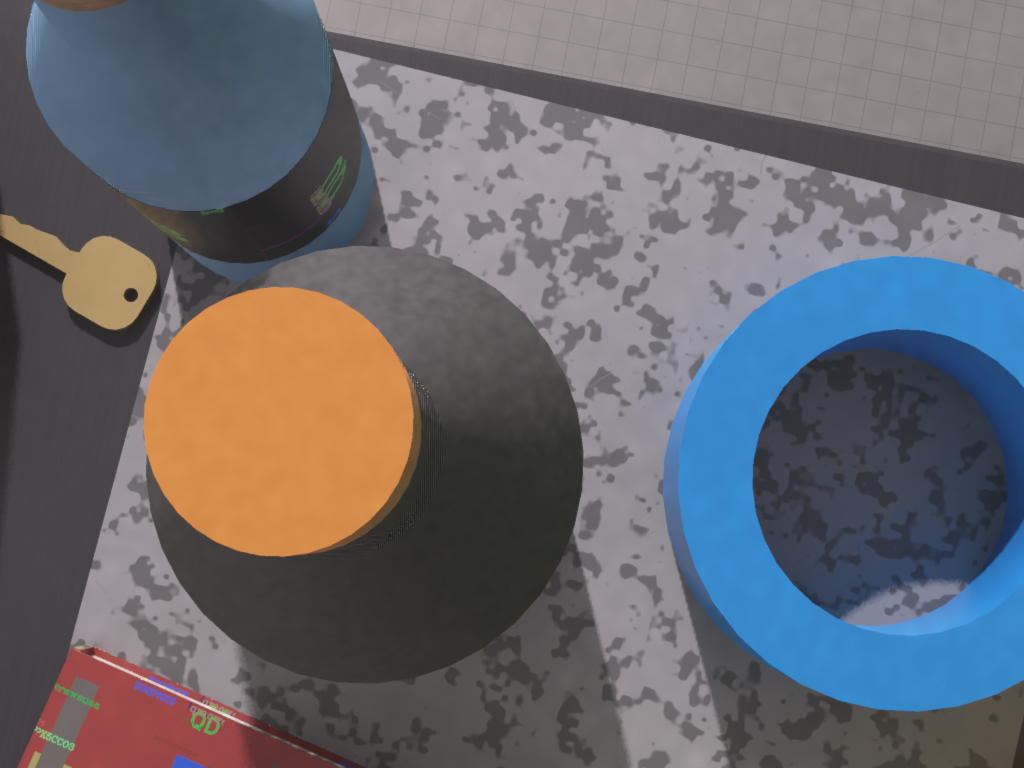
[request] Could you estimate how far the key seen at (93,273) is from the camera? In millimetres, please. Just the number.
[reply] 506
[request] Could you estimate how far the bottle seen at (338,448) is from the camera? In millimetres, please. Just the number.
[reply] 204
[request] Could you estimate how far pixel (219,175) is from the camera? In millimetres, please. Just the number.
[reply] 369
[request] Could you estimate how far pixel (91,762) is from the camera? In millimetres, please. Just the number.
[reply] 479
